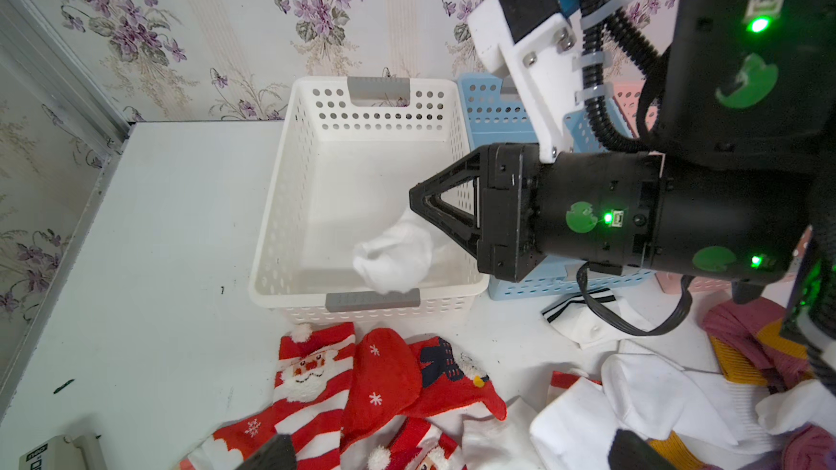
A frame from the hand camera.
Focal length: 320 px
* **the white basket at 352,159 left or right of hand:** Left.
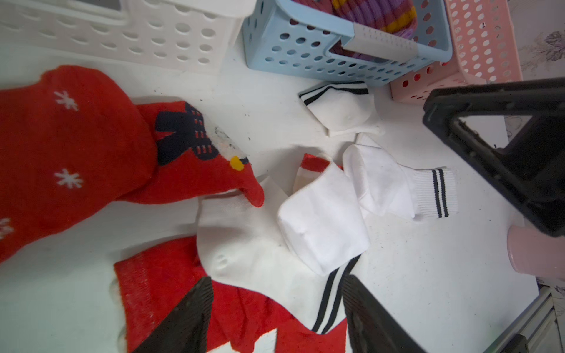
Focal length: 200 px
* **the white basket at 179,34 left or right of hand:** Left.
